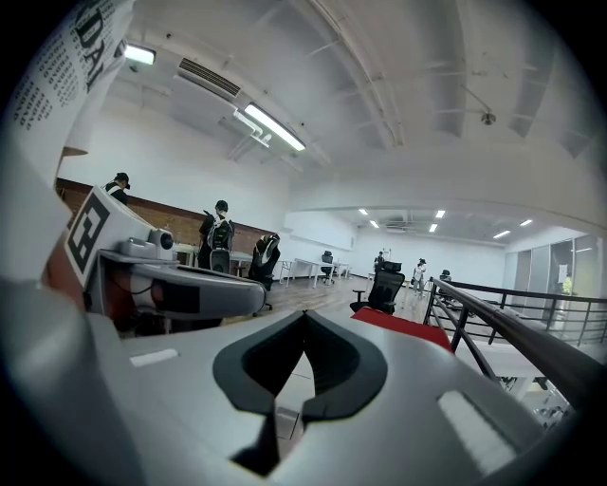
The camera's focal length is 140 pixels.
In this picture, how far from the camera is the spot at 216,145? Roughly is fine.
About 225 centimeters from the camera.

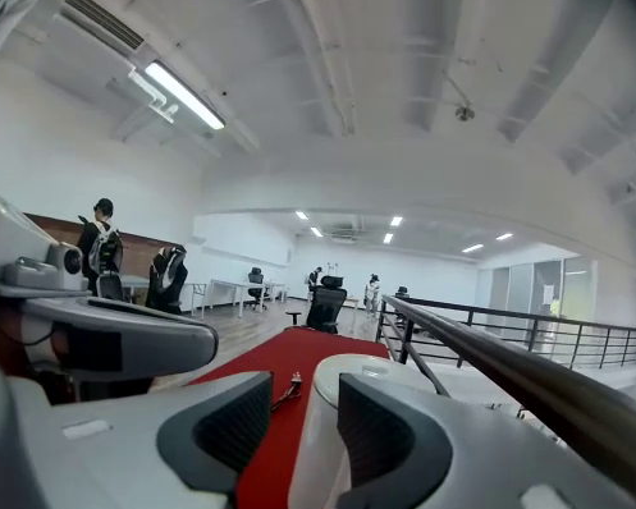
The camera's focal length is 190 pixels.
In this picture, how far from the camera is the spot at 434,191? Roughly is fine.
About 227 centimeters from the camera.

